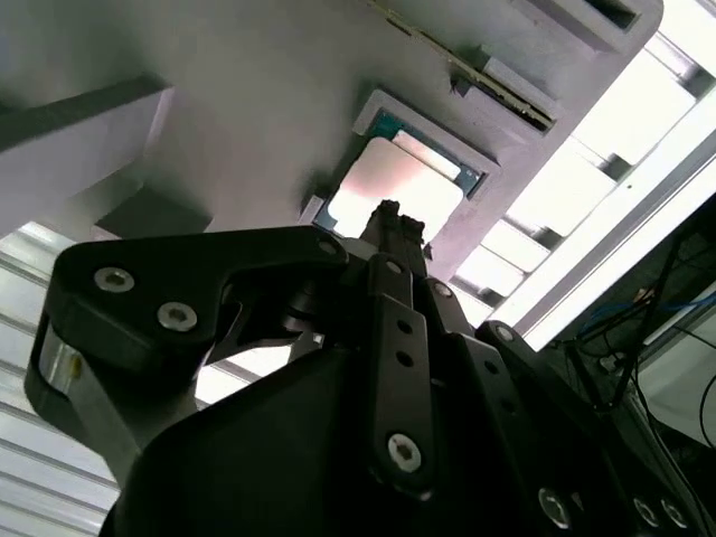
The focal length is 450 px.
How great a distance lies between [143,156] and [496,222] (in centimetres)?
15.4

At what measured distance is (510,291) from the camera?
0.221 meters

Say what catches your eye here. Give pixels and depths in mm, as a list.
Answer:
- cpu (413, 180): 171 mm

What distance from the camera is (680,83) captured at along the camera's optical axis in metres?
0.168

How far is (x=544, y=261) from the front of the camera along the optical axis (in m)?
0.210

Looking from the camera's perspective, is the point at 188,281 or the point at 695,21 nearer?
the point at 188,281

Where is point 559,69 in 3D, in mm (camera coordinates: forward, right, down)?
(161, 75, -72)

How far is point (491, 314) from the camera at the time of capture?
22.7 cm

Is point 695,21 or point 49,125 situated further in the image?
point 695,21

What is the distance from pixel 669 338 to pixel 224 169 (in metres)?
1.219

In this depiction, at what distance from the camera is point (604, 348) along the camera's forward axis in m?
1.165

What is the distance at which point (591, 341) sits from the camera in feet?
3.778

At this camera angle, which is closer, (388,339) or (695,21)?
(388,339)

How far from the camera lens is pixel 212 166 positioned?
18.8 centimetres

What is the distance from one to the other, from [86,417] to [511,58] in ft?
0.549

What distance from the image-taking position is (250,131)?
180 mm

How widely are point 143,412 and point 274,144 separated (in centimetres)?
13.6

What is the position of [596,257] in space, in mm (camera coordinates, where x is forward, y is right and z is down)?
(207, 113, -4)
